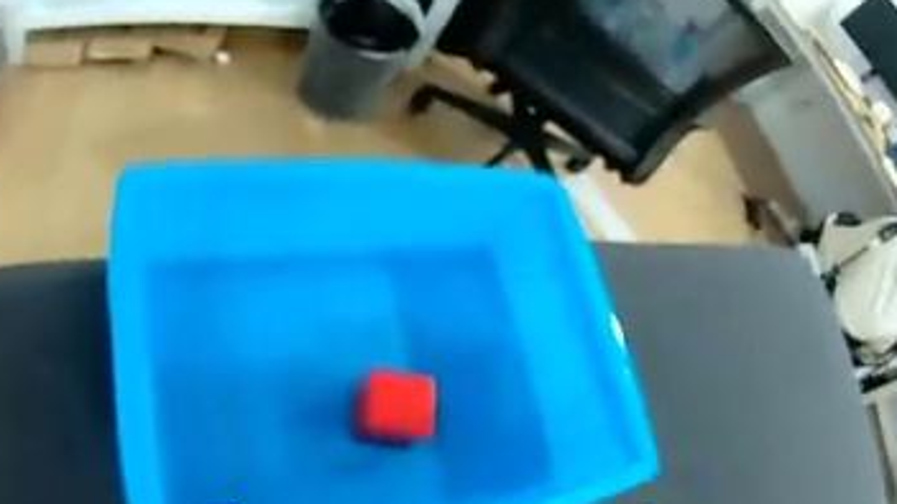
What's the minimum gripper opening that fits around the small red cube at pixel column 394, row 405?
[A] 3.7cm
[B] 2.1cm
A
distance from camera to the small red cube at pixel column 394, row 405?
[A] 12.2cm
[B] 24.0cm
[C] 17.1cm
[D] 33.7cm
B
